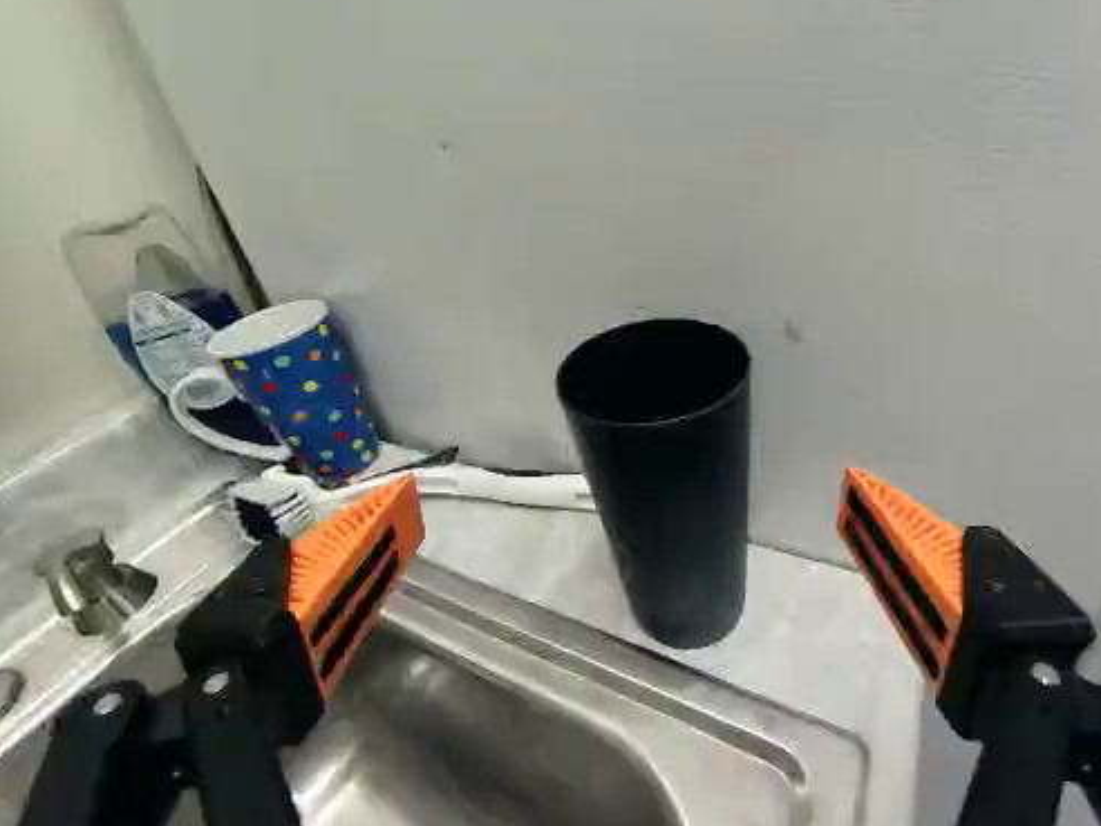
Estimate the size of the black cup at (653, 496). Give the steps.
Actual size ≈ 17.4 cm
Edges: (653, 321), (653, 634)
Apparent size = 634 - 321 = 313 px
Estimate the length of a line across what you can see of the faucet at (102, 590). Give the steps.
Actual size ≈ 7.0 cm
Edges: (56, 544), (129, 617)
Apparent size = √((129 - 56)² + (617 - 544)²) = 103 px
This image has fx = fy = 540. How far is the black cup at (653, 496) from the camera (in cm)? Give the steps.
Distance from the camera = focal length × actual size / apparent size = 540 × 17.4 / 313 = 30.0 cm
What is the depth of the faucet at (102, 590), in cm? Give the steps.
Distance from the camera = focal length × actual size / apparent size = 540 × 7.0 / 103 = 36.7 cm
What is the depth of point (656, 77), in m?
0.23
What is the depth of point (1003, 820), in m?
0.08
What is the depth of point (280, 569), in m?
0.12
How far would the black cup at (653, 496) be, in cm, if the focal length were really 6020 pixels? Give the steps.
Distance from the camera = focal length × actual size / apparent size = 6020 × 17.4 / 313 = 334.7 cm
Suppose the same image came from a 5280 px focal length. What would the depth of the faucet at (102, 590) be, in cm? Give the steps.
Distance from the camera = focal length × actual size / apparent size = 5280 × 7.0 / 103 = 358.8 cm
